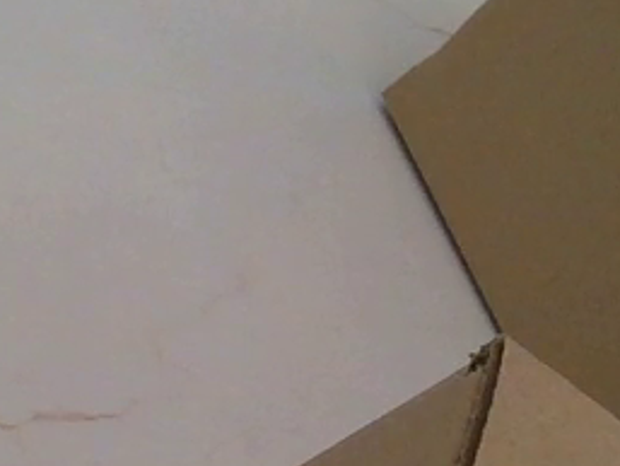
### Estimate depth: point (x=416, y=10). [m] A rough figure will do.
It's roughly 0.41 m from the lens.

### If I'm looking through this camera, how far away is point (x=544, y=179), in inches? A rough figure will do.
About 13 in from the camera.

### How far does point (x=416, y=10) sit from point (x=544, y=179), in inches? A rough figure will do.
Best guess: 4 in.

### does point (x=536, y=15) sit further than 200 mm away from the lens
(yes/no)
Yes

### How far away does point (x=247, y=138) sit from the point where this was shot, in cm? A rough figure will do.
Point (x=247, y=138) sits about 33 cm away.

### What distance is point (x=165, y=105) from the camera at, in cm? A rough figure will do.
About 31 cm from the camera.

